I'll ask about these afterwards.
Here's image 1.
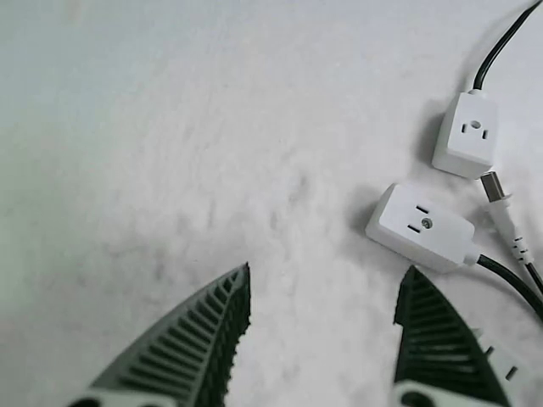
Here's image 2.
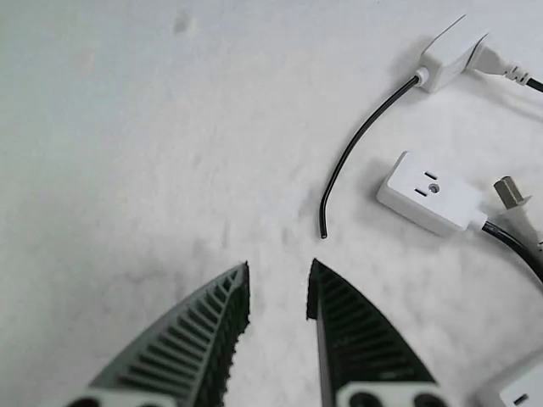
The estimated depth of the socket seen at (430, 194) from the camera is 20.8 cm.
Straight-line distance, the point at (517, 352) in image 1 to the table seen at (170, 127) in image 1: 23.2 cm.
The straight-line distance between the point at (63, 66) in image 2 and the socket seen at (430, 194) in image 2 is 28.6 cm.
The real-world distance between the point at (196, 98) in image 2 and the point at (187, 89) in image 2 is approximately 1.2 cm.
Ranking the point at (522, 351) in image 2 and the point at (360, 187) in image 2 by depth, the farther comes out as the point at (360, 187) in image 2.
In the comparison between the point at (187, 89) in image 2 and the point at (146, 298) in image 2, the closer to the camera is the point at (146, 298) in image 2.
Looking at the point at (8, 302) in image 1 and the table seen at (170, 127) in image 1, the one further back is the table seen at (170, 127) in image 1.
